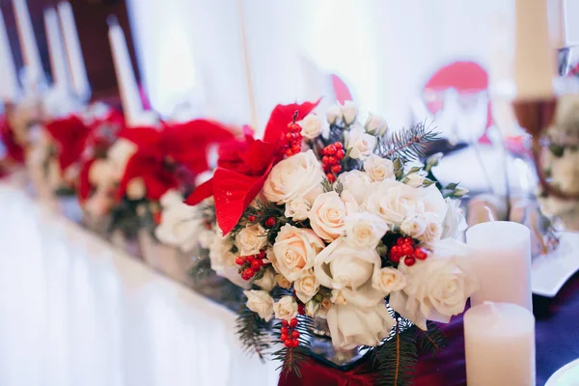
1. What's the as-the-crow-flies distance from the tall thin white candle at (124, 74) to the red poinsettia flower at (247, 166)?
~89.7 centimetres
2. Find the depth of the tall thin white candle at (124, 74).
~179.0 centimetres
3. Give me the direct distance from the pine branch at (408, 142) to the spot at pixel (340, 153).
~7.4 centimetres
4. is the red poinsettia flower at (247, 166) further away than 50 centimetres from cam
(yes/no)
Yes
5. How far off is the bouquet of flowers at (337, 237) from the red poinsettia petal at (285, 119)?
~18.0 centimetres
6. Measure how far the spot at pixel (260, 9) and the spot at pixel (544, 149) are from each other.
~146.9 centimetres
